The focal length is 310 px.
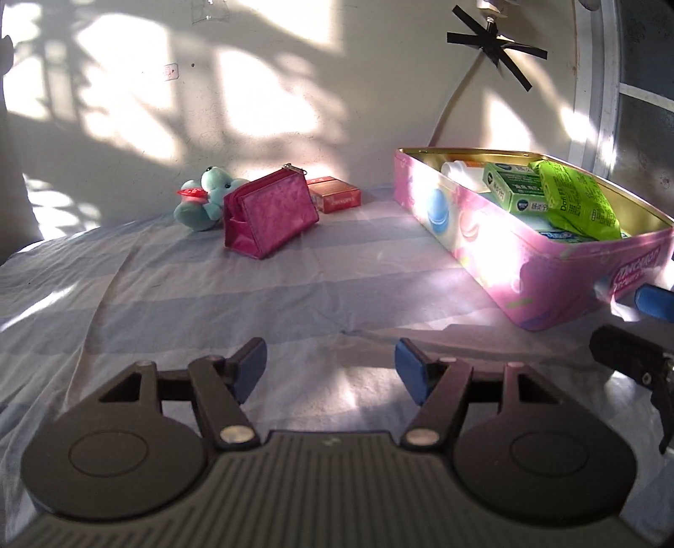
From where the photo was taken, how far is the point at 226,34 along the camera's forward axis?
0.32 m

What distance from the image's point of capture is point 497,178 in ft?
0.97

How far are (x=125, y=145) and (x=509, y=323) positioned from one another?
1.724ft

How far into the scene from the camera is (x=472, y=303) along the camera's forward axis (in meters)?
0.23

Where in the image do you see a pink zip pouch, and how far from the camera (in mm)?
(270, 219), 299 mm

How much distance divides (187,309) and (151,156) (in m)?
0.30

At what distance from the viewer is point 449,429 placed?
61mm

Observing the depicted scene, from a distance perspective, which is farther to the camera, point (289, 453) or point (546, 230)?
point (546, 230)

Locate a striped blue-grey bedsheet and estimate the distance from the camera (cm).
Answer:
[169,304], 24.4 cm

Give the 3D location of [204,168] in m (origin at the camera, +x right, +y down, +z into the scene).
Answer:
(-0.185, -0.152, 0.425)

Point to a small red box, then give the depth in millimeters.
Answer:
[335,194], 390 millimeters

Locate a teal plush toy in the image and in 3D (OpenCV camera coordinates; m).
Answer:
[202,202], at (-0.148, -0.080, 0.342)

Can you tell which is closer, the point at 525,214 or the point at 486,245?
the point at 486,245

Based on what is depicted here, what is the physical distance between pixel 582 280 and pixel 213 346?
267mm

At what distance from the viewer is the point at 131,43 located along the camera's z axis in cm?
28.9

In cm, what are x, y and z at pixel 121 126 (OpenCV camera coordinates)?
(-31.0, -21.6, 35.6)

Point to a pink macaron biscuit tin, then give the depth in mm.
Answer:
(485, 249), 233 mm

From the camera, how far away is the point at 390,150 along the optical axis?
0.46m

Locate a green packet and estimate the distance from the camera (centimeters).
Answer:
(581, 202), 21.3 centimeters

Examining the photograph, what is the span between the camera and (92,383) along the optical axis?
0.550 feet

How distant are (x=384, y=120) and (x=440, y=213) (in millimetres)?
217

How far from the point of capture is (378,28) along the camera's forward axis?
1.144ft

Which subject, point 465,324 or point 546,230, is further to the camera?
point 546,230
